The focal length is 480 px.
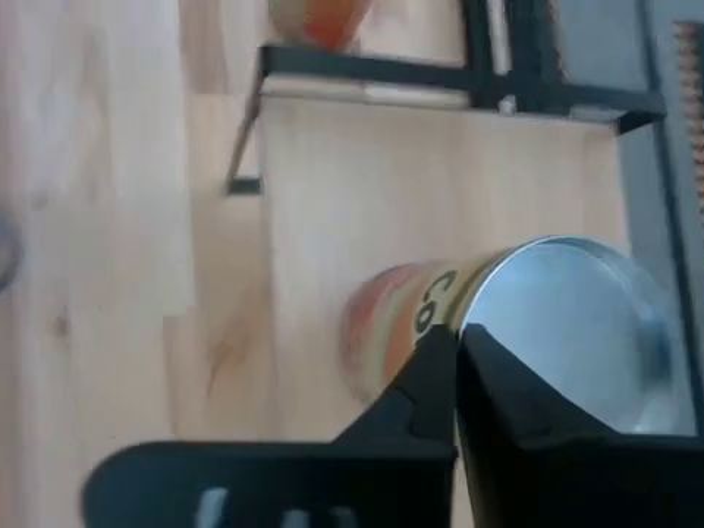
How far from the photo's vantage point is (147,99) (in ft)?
1.061

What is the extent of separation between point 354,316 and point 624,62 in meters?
1.859

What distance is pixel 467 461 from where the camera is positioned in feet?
0.274

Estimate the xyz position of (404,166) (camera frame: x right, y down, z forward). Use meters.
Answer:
(0.023, -0.043, 0.207)

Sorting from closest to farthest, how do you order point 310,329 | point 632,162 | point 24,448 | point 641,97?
point 310,329 → point 641,97 → point 24,448 → point 632,162

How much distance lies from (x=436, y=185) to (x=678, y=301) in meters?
1.742

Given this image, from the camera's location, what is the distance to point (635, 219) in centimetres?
151.9

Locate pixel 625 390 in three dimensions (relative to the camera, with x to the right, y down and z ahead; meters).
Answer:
(0.070, 0.033, 0.114)

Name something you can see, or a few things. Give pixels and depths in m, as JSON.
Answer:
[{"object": "corn can", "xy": [412, 317], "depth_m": 0.131}]

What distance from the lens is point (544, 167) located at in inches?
9.07

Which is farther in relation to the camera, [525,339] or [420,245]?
[420,245]

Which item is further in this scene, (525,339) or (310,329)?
(310,329)

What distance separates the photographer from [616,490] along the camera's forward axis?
0.036 meters

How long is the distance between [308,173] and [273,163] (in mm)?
14

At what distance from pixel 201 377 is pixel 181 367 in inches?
0.56

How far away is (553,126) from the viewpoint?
0.235 metres

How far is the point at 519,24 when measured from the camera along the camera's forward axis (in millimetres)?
406

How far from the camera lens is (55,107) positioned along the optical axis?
308mm
